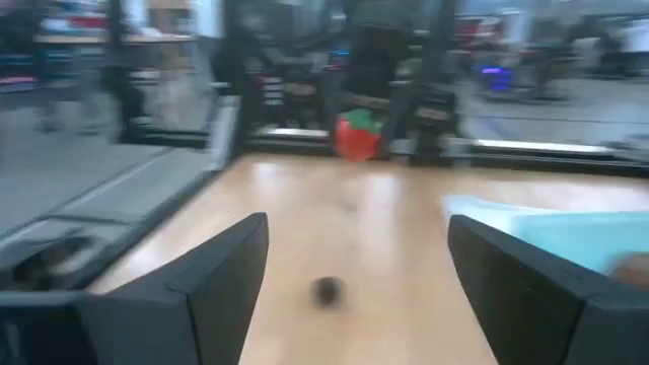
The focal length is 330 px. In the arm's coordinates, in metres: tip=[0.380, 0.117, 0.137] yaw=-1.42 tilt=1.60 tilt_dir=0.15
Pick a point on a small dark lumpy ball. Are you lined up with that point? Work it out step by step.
Small dark lumpy ball: pixel (328, 285)
Spot straight below the gripper: below the image
Gap right in the image ≈ -0.005 m
Gap up in the image ≈ 0.133 m
Image right, in the arm's axes = (cos(yaw), sin(yaw)) = (cos(-1.42), sin(-1.42)) = (0.150, -0.989)
Image up, in the arm's axes = (-sin(yaw), cos(yaw)) = (0.989, 0.150)
Move = gap right × image right + gap up × image up = -0.005 × (0.150, -0.989) + 0.133 × (0.989, 0.150) = (0.131, 0.025) m
New position = tip + move = (0.380, 0.117) + (0.131, 0.025) = (0.511, 0.142) m
Length of the move = √(0.131² + 0.025²) = 0.133 m
Lined up (within 0.02 m)? 0.133 ≥ 0.02, so no
